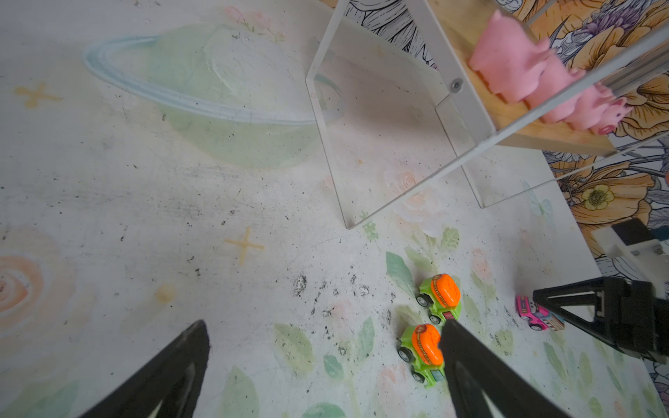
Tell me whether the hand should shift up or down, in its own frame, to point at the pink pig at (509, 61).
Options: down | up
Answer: up
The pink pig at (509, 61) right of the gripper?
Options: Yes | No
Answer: Yes
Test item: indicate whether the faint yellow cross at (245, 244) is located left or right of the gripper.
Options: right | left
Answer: left
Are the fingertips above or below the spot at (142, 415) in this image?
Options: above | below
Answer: above
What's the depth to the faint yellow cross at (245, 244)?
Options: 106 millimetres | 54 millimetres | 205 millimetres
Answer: 205 millimetres
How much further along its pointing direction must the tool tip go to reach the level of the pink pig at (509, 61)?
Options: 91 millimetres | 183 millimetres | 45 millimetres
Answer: 91 millimetres
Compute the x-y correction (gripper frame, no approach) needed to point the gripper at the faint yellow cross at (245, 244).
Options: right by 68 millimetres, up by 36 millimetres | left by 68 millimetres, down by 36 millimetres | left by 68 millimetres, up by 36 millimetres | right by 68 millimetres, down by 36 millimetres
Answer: left by 68 millimetres, down by 36 millimetres
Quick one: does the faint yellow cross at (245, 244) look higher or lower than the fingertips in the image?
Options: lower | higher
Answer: higher
